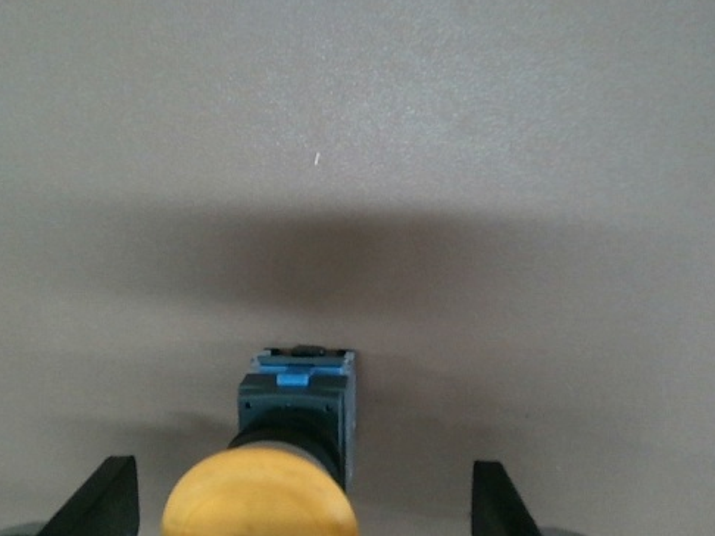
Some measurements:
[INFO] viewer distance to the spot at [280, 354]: 17.9 cm.
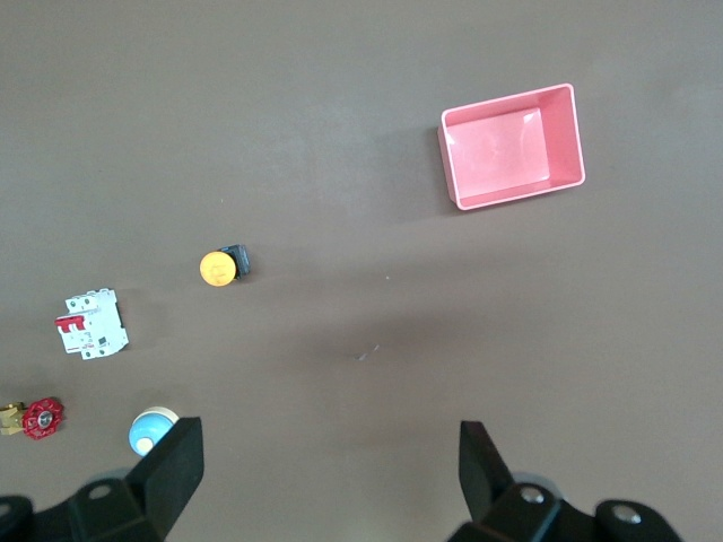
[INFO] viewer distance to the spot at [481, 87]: 52.8 cm.
